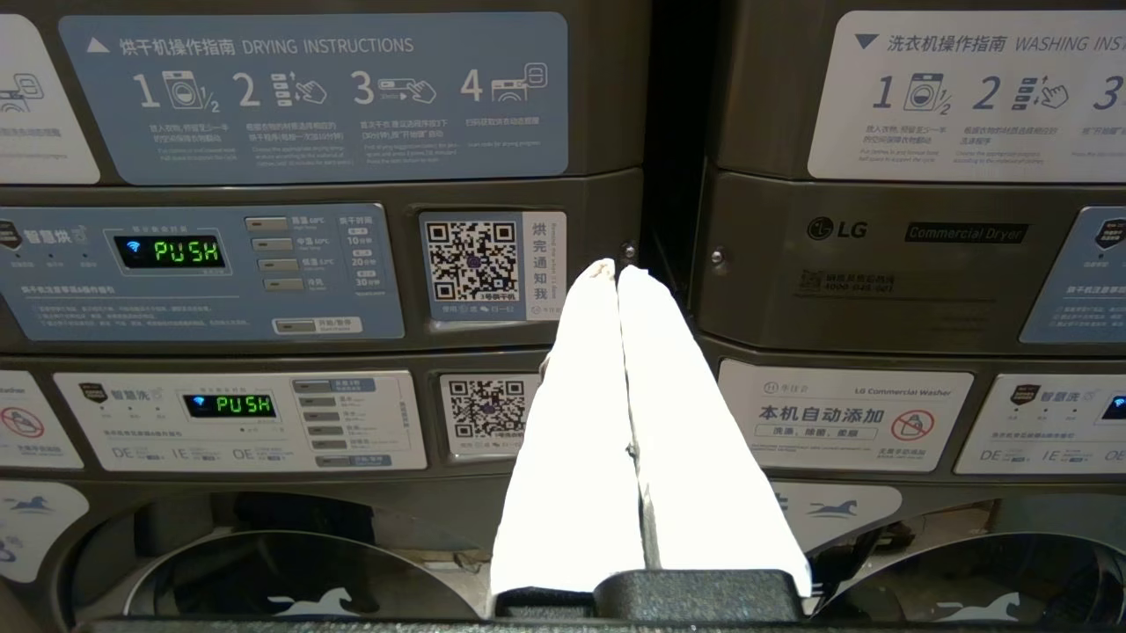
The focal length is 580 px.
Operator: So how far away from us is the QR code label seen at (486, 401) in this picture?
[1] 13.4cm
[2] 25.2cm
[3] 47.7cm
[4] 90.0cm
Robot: 3
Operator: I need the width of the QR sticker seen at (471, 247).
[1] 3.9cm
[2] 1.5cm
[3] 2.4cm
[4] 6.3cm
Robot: 4
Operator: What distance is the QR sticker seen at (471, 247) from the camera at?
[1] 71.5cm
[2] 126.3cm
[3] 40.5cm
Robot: 3
